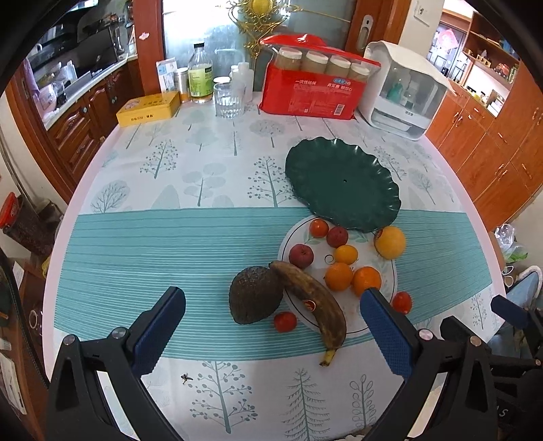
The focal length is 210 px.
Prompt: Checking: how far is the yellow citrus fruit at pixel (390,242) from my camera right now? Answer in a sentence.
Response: The distance from the camera to the yellow citrus fruit at pixel (390,242) is 28.6 cm.

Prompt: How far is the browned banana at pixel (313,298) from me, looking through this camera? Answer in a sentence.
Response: From where the picture was taken, the browned banana at pixel (313,298) is about 24.2 cm away.

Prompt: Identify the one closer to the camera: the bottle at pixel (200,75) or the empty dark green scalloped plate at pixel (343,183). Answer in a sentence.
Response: Between the bottle at pixel (200,75) and the empty dark green scalloped plate at pixel (343,183), the lens is nearest to the empty dark green scalloped plate.

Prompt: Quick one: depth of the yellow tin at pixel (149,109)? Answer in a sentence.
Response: From where the picture was taken, the yellow tin at pixel (149,109) is about 43.0 cm away.

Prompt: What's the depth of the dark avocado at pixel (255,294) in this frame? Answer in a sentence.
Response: The dark avocado at pixel (255,294) has a depth from the camera of 21.5 cm.

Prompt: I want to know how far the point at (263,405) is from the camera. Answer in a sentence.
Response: The range from the camera to the point at (263,405) is 19.0 cm.

